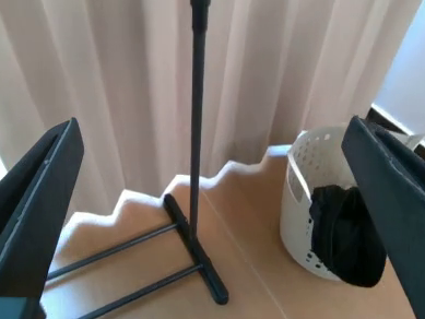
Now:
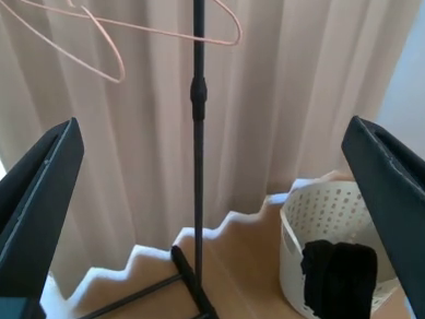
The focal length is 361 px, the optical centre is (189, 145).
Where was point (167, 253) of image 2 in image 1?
[159, 201]
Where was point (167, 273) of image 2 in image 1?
[159, 221]
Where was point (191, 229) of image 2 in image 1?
[186, 177]
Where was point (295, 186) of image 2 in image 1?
[302, 134]
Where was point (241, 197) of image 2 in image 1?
[242, 144]
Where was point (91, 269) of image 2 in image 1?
[75, 213]
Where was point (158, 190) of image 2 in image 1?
[151, 128]
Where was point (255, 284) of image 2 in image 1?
[253, 236]
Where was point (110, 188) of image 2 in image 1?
[96, 120]
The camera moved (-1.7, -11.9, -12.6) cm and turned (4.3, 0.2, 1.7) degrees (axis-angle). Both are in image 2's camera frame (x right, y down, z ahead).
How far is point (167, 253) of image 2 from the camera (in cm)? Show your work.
Match in image 1: (159, 201)
Lens distortion: small
Corrected for the turn = (159, 201) rotated by (-4.3, -0.2, -1.7) degrees = (159, 230)
Disparity in y = 230 - 253 = -23 px
Pixels from centre = 230 - 145 = 85 px
Depth = (focal length × move down - pixels from centre × move ahead) / disparity = (361 × (-11.9) - 85 × (-12.6)) / (-23) = (-4295.9 - (-1071)) / (-23) = -3224.9 / (-23) = 140.2 cm
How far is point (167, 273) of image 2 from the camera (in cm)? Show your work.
Match in image 1: (159, 221)
Lens distortion: small
Corrected for the turn = (159, 221) rotated by (-4.3, -0.2, -1.7) degrees = (160, 251)
Disparity in y = 251 - 273 = -22 px
Pixels from centre = 251 - 145 = 106 px
Depth = (focal length × move down - pixels from centre × move ahead) / disparity = (361 × (-11.9) - 106 × (-12.6)) / (-22) = (-4295.9 - (-1335.6)) / (-22) = -2960.3 / (-22) = 134.6 cm
